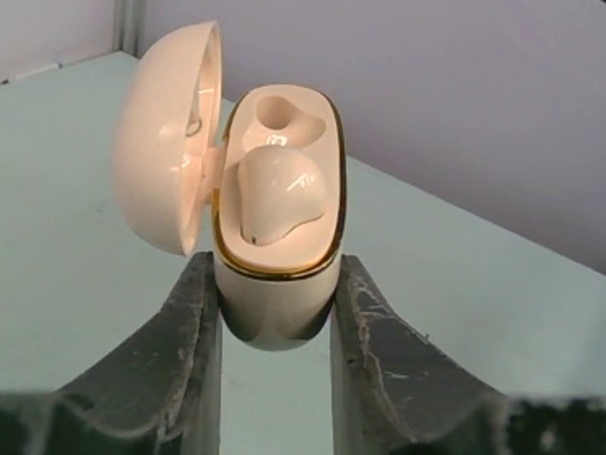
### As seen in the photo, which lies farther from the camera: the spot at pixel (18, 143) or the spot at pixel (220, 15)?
the spot at pixel (220, 15)

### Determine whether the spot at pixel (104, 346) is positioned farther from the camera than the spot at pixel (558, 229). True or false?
false

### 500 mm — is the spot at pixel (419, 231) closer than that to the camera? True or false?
false

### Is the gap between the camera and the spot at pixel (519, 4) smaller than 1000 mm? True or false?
true

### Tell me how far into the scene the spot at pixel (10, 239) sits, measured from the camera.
577 mm

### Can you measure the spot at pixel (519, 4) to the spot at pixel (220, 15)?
376 mm

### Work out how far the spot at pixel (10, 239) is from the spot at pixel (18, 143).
160 mm

